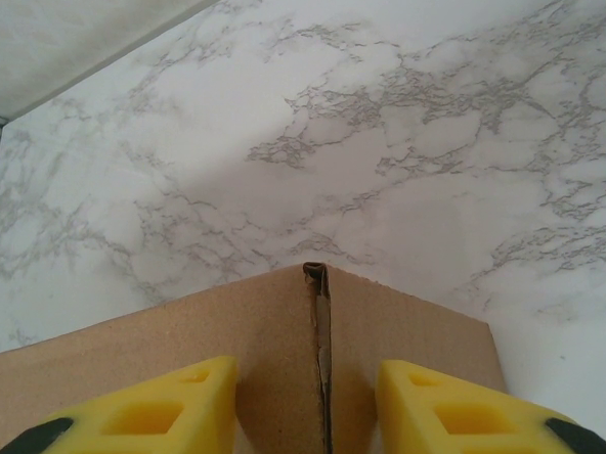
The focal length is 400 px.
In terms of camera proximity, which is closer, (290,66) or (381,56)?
(381,56)

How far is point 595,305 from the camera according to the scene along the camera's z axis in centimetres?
18.3

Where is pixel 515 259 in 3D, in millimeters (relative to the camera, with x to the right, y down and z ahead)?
(110, 17, 205)

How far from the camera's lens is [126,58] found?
467 mm

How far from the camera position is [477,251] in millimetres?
216

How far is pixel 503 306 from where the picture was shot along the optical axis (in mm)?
205

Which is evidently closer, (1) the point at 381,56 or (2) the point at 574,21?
(2) the point at 574,21

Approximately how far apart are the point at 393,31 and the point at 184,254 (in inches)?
9.52

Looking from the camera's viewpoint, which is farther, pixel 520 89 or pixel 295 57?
pixel 295 57

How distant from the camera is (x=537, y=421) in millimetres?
62

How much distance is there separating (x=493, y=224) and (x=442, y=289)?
4.5cm

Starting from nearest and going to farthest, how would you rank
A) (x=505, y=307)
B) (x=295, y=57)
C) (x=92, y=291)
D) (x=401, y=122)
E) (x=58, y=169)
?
(x=505, y=307) → (x=401, y=122) → (x=295, y=57) → (x=92, y=291) → (x=58, y=169)

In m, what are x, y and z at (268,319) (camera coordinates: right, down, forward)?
(-0.008, 0.021, 0.093)

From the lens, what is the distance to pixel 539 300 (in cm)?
19.6

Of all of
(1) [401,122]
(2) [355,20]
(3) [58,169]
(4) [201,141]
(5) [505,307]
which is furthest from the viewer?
(3) [58,169]

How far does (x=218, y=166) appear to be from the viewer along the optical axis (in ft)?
1.135

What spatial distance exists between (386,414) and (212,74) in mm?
353

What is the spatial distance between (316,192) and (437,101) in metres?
0.098

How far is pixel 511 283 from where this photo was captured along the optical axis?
0.205 meters

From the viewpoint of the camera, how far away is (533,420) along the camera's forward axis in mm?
63

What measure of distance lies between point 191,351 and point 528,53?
22.8 cm

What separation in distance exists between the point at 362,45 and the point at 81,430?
281mm

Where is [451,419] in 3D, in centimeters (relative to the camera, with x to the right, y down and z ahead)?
(2.6, 3.4, 7.1)
